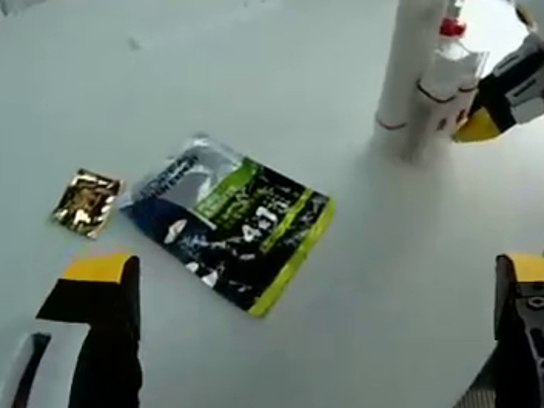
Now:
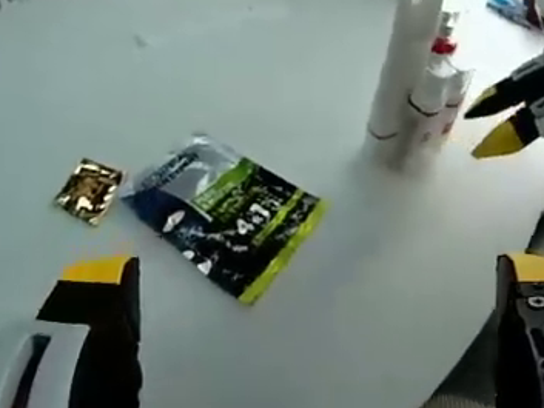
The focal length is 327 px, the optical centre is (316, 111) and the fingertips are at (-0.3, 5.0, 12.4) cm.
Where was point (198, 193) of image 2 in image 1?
[200, 199]
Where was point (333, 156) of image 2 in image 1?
[341, 151]
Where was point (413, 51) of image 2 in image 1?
[420, 36]
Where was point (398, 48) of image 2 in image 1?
[403, 34]
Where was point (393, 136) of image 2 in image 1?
[403, 126]
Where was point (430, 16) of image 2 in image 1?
out of view
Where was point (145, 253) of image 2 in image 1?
[146, 260]
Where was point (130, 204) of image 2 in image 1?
[128, 214]
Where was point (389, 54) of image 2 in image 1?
[394, 41]
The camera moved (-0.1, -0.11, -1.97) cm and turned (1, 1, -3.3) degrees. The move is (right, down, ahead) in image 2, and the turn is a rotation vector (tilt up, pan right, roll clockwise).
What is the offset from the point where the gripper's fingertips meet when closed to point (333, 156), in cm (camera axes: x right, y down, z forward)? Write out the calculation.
Match in image 1: (341, 151)
Lens distortion: small
Corrected for the turn = (341, 151) rotated by (-1, -1, 3.3) degrees = (333, 158)
Disparity in y = 158 - 156 = 2 px, too small to triangulate
Depth by eye ≈ 33.9 cm
Right of the camera = (x - centre x) * depth / focal length = (333 - 316) * 33.9 / 327 = 1.8 cm
Down from the camera = (y - centre y) * depth / focal length = (156 - 111) * 33.9 / 327 = 4.7 cm
Offset = (right, down, depth) - fingertips = (1.8, 4.7, 33.9) - (-0.3, 5.0, 12.4) = (2.1, -0.3, 21.5) cm
Between the fingers? no
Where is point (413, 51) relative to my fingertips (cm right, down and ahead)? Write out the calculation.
Match in image 1: (420, 36)
Lens distortion: small
Corrected for the turn = (420, 36) rotated by (-1, -1, 3.3) degrees = (417, 48)
Disparity in x = 417 - 413 = 4 px, too small to triangulate
Depth by eye ≈ 26.9 cm
Right of the camera ≈ 8.4 cm
Down from the camera ≈ -5.1 cm
Offset = (right, down, depth) - fingertips = (8.4, -5.1, 26.9) - (-0.3, 5.0, 12.4) = (8.7, -10.1, 14.5) cm
Between the fingers? no
